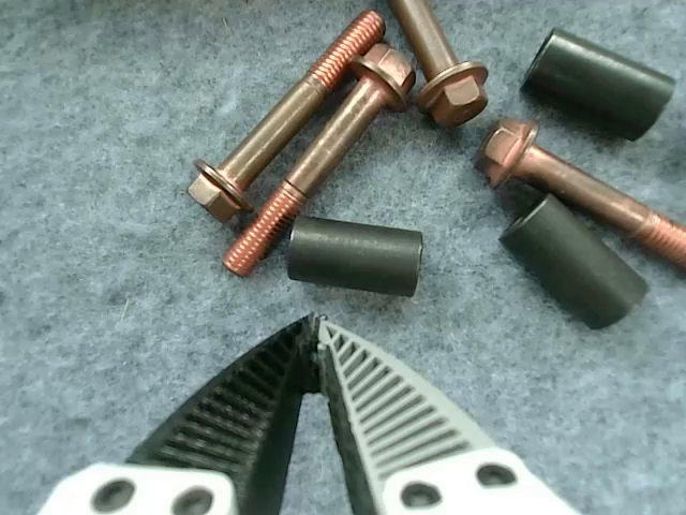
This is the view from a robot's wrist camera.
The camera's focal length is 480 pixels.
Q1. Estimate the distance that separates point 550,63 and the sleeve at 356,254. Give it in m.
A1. Around 0.069 m, point to point.

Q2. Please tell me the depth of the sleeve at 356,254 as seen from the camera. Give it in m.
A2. That's 0.123 m.

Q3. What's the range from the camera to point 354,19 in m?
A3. I'd say 0.140 m.

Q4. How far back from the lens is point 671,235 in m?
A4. The camera is 0.125 m from point 671,235.

